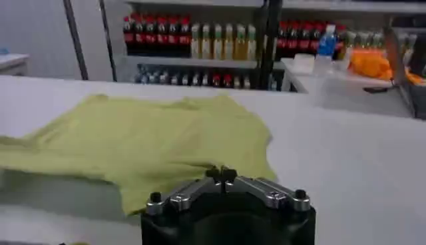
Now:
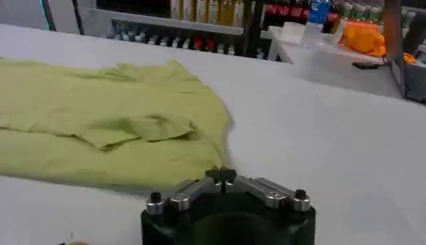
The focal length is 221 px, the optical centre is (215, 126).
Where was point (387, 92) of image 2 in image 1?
[398, 113]
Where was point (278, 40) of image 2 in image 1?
[291, 71]
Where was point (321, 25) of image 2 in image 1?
[329, 57]
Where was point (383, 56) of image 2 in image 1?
[391, 79]
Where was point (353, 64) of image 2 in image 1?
[363, 89]
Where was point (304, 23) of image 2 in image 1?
[313, 54]
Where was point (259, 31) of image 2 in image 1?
[271, 63]
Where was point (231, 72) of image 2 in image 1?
[257, 106]
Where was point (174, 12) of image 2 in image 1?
[194, 53]
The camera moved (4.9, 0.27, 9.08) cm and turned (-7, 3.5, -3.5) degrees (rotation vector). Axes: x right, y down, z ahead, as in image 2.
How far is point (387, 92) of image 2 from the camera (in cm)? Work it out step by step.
In image 1: (398, 113)
Lens distortion: small
With the camera's turn undone = (398, 113) rotated by (7, -3.5, 3.5) degrees = (379, 97)
Disparity in x = 379 − 387 = -8 px, too small to triangulate
Estimated depth ≈ 58.0 cm
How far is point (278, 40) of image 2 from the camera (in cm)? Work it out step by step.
In image 1: (291, 71)
Lens distortion: small
With the camera's turn undone = (291, 71) rotated by (7, -3.5, 3.5) degrees = (283, 47)
Disparity in y = 47 − 40 = 7 px, too small to triangulate
Estimated depth ≈ 89.9 cm
